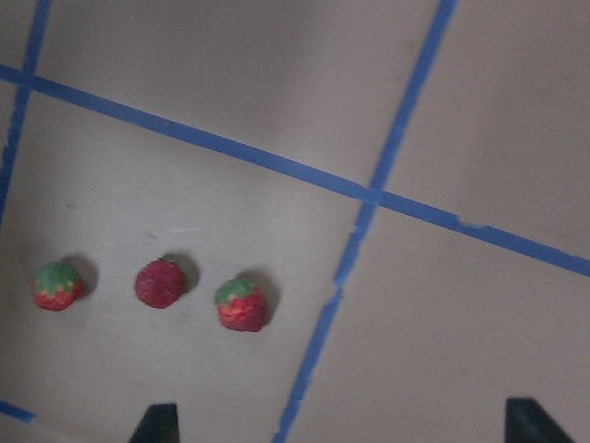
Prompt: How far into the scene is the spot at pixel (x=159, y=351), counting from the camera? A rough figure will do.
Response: The camera is 371 millimetres from the spot at pixel (x=159, y=351).

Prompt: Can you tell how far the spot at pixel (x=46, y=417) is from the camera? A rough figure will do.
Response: Somewhere near 393 millimetres.

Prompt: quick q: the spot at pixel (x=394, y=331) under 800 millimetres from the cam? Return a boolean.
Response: true

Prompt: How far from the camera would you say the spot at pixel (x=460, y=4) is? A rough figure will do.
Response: The depth is 306 millimetres.

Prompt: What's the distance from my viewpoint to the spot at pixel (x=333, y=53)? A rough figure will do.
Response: 320 millimetres, roughly.

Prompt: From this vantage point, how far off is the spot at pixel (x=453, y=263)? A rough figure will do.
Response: It's 333 millimetres away.

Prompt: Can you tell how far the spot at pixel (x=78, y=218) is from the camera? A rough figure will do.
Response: I'd estimate 361 millimetres.

